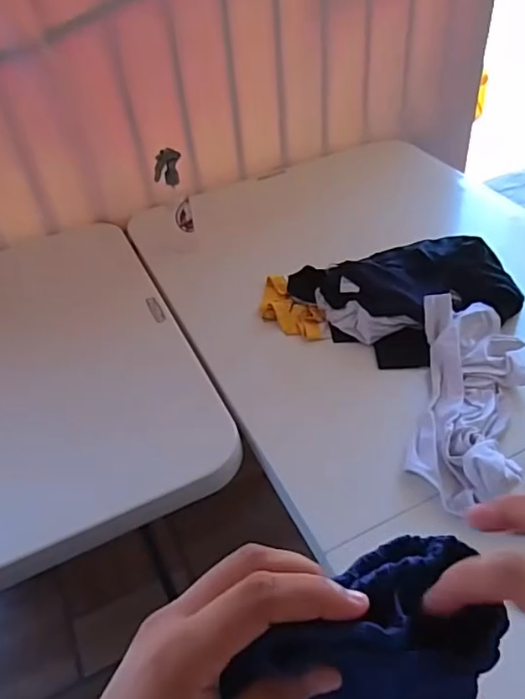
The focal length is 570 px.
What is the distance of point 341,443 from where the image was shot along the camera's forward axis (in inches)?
36.07

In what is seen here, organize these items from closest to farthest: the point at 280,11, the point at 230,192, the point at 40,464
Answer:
1. the point at 280,11
2. the point at 230,192
3. the point at 40,464

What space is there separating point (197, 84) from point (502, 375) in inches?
34.44

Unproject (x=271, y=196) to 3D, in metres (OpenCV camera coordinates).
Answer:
(0.022, -0.388, 1.448)

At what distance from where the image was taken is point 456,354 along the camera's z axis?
0.846m

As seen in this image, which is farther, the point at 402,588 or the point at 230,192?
the point at 230,192

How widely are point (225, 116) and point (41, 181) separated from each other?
428 mm

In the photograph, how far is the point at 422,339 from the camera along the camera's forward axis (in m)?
0.893

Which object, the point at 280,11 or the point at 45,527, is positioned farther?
the point at 45,527

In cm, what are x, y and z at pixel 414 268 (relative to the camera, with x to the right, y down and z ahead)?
(25.6, -13.6, 95.9)

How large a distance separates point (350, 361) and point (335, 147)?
748mm

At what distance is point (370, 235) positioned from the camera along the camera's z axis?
159.7 cm

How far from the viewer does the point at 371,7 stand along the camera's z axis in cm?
128.2

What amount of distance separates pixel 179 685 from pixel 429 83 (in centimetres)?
153.8

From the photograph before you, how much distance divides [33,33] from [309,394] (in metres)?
0.810

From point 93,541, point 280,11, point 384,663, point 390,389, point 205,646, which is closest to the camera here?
point 205,646

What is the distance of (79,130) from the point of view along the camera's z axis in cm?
116.5

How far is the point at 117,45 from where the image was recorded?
1.115 meters

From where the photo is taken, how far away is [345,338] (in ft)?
3.086

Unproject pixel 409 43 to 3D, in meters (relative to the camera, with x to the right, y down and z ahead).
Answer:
(0.353, -0.735, 1.366)

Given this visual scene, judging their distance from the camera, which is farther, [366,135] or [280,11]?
[366,135]

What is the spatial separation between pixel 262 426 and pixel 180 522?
0.482m

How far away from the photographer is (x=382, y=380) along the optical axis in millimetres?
906
